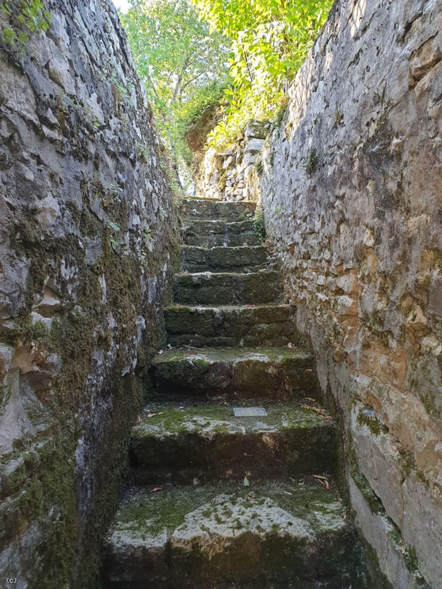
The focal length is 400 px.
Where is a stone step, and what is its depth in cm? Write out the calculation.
Pixel: (228, 443)
Opposite edges: (129, 446), (333, 441)
Size in the image = √((333 - 129)² + (446 - 441)²) = 204 px
Real size ≈ 88.0 cm
Distance = focal length × real size / size in the image = 400 × 88.0 / 204 = 172.5 cm
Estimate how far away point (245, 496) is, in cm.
161.3
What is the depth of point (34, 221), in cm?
108.0
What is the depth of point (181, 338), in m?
2.456
